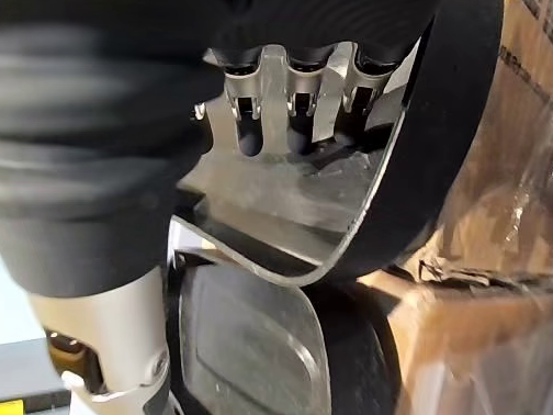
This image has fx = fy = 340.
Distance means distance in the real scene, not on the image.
Query: Calculate the distance from the spot at (140,307) to the spot at (59,88).
Result: Approx. 5 cm.
Query: If I'm looking through this camera, how far away is the spot at (402,113)?
Result: Approx. 10 cm.
Query: please estimate depth for the spot at (125,189)
Result: Approx. 6 cm.
Query: Camera-to-spot at (59,88) range?
Result: Approx. 5 cm.
Query: Tell me the distance from the viewpoint to the spot at (140,307).
Result: Approx. 8 cm.
Query: For this image, determine the depth of the spot at (53,9).
Result: Approx. 4 cm.
